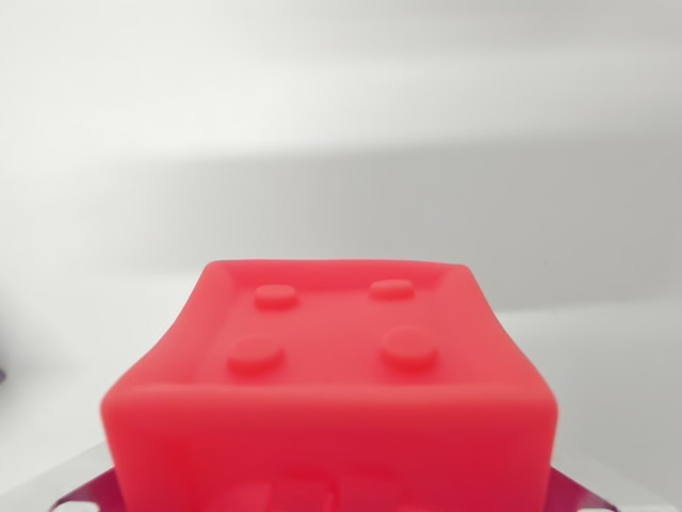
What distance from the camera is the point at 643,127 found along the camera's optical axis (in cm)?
18.4

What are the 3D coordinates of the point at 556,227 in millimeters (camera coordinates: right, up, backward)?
(74, 11, -194)

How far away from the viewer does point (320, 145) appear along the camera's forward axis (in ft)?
0.61

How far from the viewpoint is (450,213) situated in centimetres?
19.3

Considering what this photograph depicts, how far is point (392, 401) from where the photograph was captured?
6.6cm

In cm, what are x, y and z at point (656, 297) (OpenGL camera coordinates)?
(11.4, -1.5, -20.1)

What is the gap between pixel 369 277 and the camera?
9.9 cm

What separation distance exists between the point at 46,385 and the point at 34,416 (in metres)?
0.02

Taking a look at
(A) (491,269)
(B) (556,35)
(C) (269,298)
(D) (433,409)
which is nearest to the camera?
(D) (433,409)

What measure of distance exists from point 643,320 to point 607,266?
2.7cm

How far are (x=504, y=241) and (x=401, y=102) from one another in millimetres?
62

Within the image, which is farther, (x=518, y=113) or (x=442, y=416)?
(x=518, y=113)

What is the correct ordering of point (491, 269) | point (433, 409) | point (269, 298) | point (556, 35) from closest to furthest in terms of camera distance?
1. point (433, 409)
2. point (269, 298)
3. point (556, 35)
4. point (491, 269)

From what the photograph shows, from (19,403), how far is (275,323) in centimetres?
18.4

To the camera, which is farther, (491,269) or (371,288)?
(491,269)

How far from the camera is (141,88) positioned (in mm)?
181

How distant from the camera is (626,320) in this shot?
204 mm

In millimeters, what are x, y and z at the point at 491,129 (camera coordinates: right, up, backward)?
(48, 43, -184)

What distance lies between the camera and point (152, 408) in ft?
0.22

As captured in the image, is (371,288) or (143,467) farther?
(371,288)

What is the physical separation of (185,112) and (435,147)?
0.09 m

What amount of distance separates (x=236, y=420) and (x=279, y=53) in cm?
14.1

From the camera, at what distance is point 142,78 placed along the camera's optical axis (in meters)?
0.18
